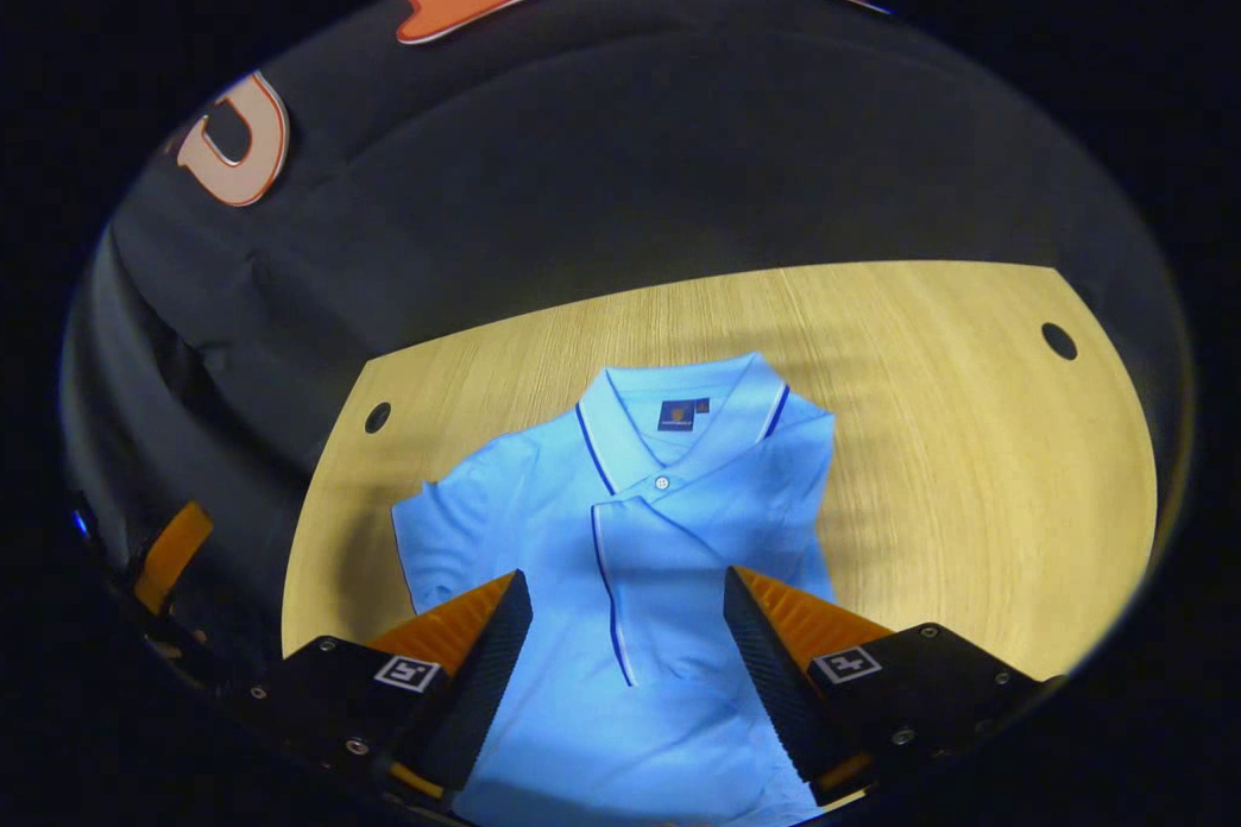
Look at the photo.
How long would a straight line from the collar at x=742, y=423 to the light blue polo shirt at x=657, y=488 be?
8.4 centimeters.
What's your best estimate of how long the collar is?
16.7 centimeters.
